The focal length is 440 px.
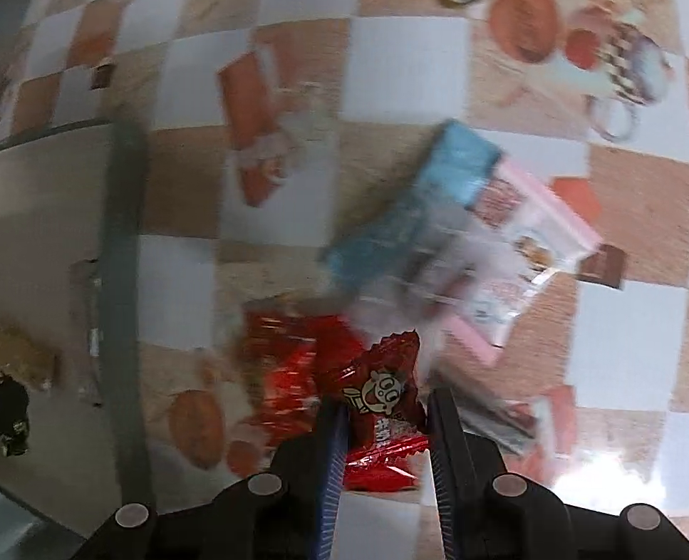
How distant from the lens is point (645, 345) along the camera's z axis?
0.18 meters

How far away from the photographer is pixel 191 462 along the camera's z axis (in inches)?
9.54

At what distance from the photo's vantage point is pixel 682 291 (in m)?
0.17

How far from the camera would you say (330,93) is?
0.21 metres

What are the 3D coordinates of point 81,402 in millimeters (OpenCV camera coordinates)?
(-184, 82, 259)

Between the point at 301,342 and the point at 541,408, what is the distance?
0.394 ft

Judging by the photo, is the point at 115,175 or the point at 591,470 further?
the point at 115,175

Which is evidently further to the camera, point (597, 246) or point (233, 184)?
point (233, 184)

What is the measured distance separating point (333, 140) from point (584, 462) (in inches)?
8.16

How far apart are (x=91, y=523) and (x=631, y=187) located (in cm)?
42.0

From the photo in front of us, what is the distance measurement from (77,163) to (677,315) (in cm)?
37.1

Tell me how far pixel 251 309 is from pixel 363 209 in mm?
77

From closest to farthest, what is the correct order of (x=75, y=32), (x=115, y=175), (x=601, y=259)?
(x=601, y=259) < (x=115, y=175) < (x=75, y=32)

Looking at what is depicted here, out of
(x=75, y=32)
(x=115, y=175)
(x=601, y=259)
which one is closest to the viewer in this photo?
(x=601, y=259)

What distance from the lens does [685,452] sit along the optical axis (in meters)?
0.17

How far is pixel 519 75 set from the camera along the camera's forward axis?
190 millimetres

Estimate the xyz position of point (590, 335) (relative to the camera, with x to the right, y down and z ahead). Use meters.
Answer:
(0.115, 0.026, 0.184)

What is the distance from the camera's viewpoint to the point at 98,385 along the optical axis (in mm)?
242

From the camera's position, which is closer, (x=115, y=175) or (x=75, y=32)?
(x=115, y=175)

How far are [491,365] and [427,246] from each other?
0.06 metres

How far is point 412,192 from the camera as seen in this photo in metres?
0.20

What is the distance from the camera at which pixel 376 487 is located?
0.678ft

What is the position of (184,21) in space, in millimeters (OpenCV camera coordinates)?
(-108, -168, 240)
